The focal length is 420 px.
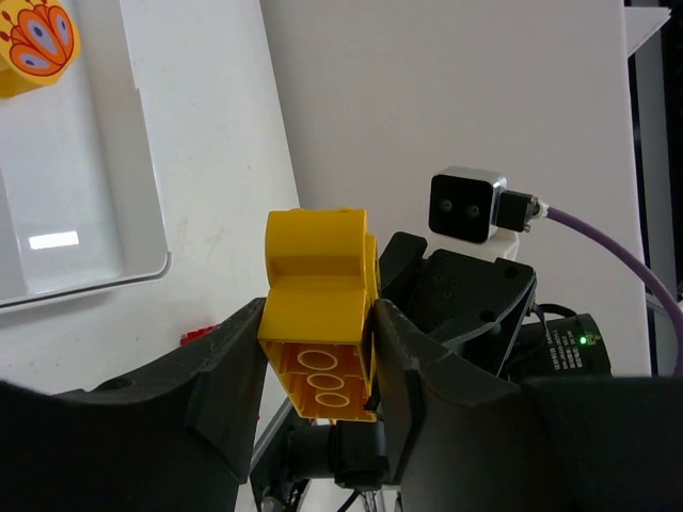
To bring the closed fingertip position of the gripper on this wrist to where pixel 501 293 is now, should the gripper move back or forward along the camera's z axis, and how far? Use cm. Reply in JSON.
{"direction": "forward", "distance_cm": 6.5}

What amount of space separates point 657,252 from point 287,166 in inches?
151.40

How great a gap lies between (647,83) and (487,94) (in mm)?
3501

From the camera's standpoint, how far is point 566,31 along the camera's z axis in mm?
631

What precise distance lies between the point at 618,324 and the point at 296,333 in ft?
2.46

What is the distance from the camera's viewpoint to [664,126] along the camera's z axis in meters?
3.25

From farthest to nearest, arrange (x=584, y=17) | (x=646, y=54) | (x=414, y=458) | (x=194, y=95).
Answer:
(x=646, y=54)
(x=584, y=17)
(x=194, y=95)
(x=414, y=458)

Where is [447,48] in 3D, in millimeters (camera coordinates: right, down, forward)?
(167, -343, 666)

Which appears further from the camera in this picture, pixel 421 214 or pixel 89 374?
pixel 421 214

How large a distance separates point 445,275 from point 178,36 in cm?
37.4

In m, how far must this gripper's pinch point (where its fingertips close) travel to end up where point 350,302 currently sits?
0.03

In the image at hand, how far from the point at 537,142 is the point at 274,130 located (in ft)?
1.38

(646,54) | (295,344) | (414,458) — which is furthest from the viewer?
(646,54)

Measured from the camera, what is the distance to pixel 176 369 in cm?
8.4

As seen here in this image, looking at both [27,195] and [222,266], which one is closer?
[27,195]

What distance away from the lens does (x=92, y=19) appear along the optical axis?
28.7cm

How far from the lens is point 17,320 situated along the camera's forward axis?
227 mm

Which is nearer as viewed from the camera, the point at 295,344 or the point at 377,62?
the point at 295,344

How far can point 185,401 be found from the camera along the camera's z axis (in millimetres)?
72

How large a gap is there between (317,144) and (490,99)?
29.6cm

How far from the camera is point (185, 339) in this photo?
0.36 metres

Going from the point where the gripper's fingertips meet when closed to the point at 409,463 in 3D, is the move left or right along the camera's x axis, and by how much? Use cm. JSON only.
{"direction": "right", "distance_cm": 2.0}

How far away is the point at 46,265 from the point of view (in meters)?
0.24

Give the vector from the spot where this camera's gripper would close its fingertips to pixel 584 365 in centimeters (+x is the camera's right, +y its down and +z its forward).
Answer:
(15.4, 4.8, 10.6)

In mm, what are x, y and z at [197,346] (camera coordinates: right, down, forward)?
(-35, 20, 99)

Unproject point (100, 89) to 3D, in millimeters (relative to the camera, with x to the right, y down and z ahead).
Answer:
(-171, -122, 290)

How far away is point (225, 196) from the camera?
472mm
